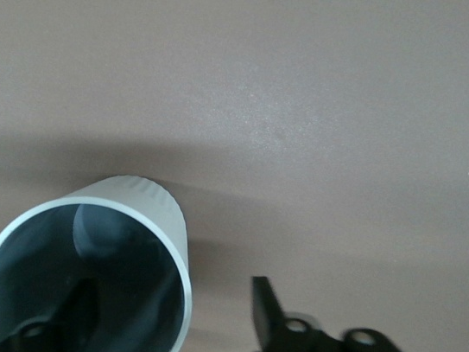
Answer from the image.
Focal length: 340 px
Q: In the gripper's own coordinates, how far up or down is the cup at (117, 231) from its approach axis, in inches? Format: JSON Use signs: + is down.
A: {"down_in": -0.5}
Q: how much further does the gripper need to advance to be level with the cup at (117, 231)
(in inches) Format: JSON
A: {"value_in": 2.2}
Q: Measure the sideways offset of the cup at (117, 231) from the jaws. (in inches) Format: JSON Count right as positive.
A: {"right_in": -1.6}
